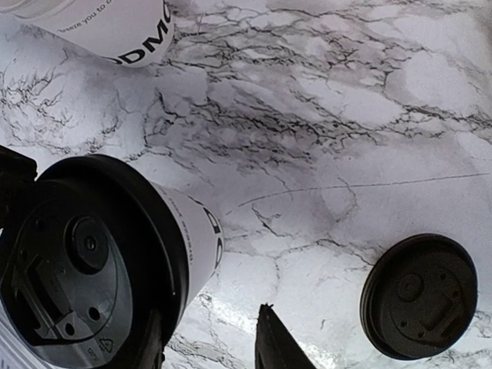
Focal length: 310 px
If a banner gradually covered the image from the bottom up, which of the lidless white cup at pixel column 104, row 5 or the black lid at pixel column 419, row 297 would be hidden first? the black lid
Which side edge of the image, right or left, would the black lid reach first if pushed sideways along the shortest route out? right
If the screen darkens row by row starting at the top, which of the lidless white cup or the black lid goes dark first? the lidless white cup
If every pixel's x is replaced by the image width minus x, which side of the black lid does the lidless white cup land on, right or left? right
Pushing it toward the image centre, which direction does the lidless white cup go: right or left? right
